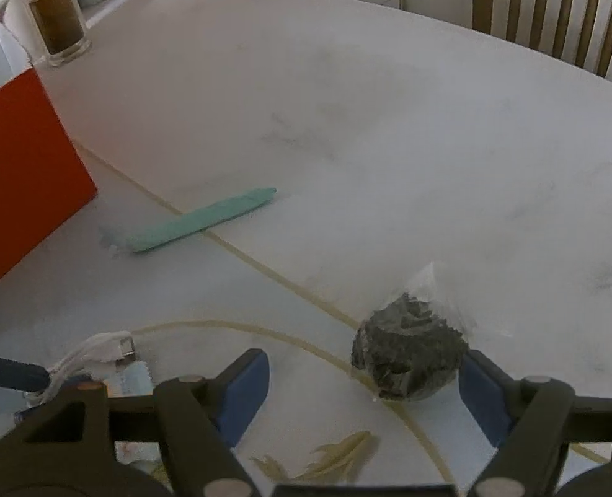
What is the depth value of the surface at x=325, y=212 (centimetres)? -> The camera is 26.4 cm from the surface at x=325, y=212.
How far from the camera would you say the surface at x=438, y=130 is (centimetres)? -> The surface at x=438, y=130 sits about 29.5 cm away.
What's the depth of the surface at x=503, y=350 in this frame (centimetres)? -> Depth: 19.5 cm.
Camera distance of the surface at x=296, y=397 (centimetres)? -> 20.0 cm from the camera.
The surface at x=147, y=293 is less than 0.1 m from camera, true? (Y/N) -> N.
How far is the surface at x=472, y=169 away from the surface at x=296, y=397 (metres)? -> Around 0.172 m, point to point.
